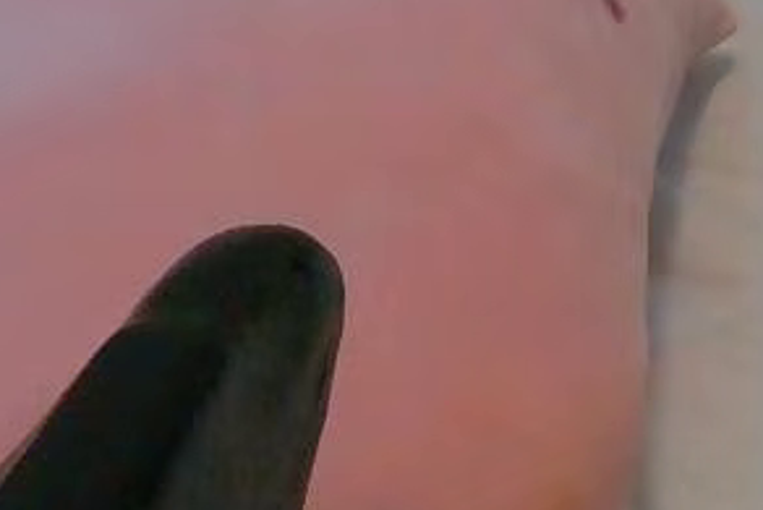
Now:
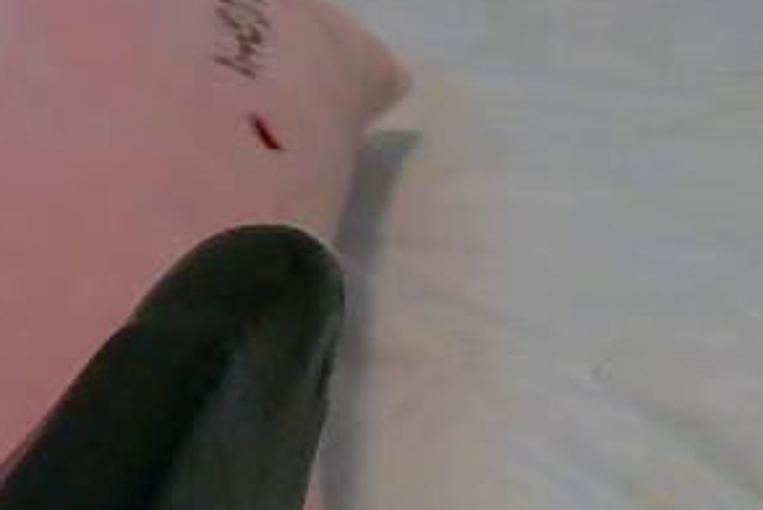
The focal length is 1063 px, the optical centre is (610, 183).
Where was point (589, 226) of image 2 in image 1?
out of view
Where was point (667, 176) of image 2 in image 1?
out of view
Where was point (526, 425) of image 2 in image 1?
out of view
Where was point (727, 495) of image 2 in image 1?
out of view
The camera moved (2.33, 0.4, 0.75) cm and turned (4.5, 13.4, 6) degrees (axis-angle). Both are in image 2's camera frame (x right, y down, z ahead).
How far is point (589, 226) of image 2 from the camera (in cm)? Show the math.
In image 1: out of view, so can't triangulate
Estimated depth ≈ 39.3 cm
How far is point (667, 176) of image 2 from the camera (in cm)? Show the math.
In image 1: out of view, so can't triangulate
Estimated depth ≈ 42.3 cm
